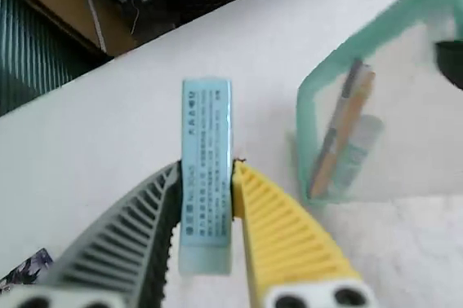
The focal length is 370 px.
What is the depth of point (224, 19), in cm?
53.4
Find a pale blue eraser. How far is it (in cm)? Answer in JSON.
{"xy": [207, 124], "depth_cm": 13.2}
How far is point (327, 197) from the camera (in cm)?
35.5
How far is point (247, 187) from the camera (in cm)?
12.2
